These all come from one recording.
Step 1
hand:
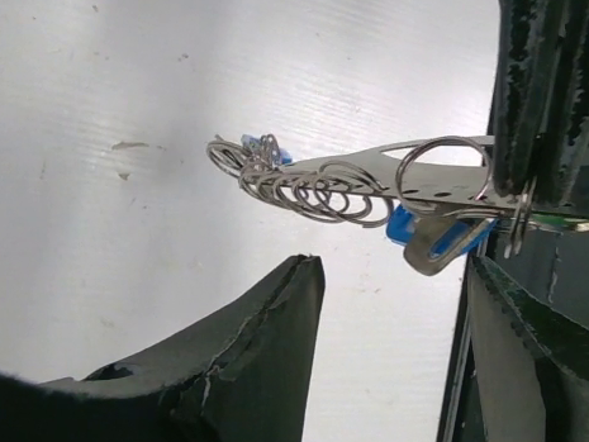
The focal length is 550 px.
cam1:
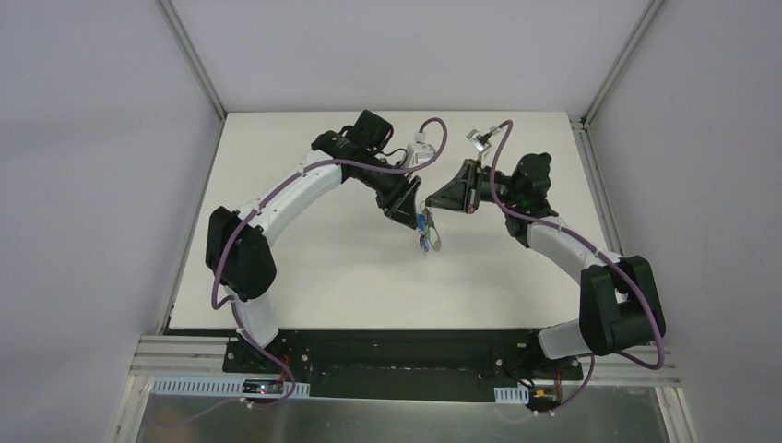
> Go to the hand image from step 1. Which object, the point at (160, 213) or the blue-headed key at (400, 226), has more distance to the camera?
the point at (160, 213)
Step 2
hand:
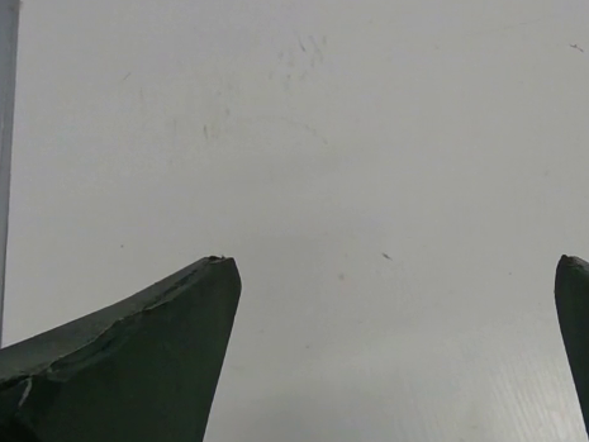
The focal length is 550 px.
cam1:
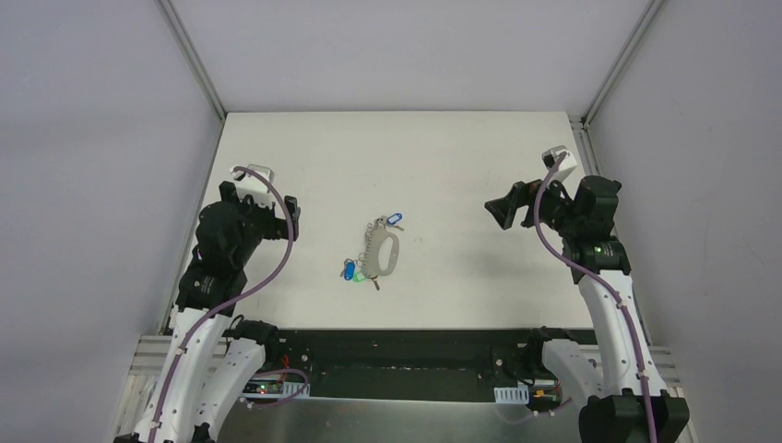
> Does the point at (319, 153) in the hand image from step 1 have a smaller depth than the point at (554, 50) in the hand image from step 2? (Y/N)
Y
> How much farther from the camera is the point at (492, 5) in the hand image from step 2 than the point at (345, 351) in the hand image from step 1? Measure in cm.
7.6 centimetres
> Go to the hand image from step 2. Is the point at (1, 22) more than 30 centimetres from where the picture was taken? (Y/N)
Y
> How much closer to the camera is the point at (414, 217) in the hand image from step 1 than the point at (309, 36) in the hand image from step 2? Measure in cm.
35.3 centimetres
